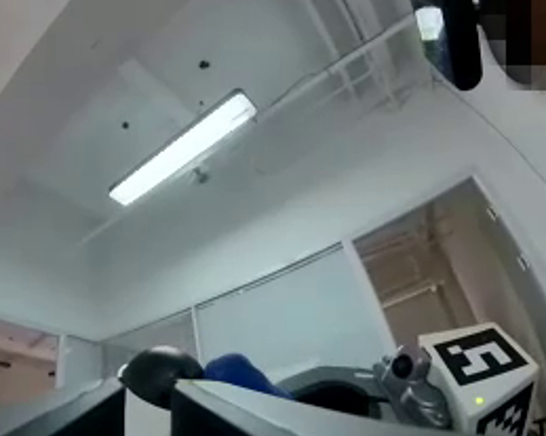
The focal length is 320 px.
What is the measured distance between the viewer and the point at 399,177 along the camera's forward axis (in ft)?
8.099

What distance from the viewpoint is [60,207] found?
2.877 m

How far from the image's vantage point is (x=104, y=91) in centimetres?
217.8

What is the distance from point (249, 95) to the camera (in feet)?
8.877

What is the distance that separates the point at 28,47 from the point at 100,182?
2.468m

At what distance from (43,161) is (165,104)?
129.1 centimetres

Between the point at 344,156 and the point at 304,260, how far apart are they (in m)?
0.924

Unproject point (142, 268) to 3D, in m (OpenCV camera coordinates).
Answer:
(-1.252, 0.504, 2.908)

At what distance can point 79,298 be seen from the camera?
2.695m

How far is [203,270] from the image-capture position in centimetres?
266.1

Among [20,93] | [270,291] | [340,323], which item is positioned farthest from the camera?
[270,291]

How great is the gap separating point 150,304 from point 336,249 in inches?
65.36

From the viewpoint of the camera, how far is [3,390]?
8.411ft

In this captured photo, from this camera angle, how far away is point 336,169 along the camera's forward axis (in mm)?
2687

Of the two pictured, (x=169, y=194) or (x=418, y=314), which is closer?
(x=169, y=194)

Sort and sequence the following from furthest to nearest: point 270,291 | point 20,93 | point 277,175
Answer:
1. point 277,175
2. point 270,291
3. point 20,93

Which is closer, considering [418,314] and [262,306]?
[262,306]

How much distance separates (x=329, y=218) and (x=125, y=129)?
1843 mm

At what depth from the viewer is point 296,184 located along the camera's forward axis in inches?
108.63

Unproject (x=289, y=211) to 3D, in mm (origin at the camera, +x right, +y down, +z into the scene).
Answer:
(136, -51, 2658)

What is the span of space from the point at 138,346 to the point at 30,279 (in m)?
1.218

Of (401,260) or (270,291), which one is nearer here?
(270,291)

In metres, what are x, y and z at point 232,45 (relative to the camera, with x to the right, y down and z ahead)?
(-0.236, -1.323, 2.311)
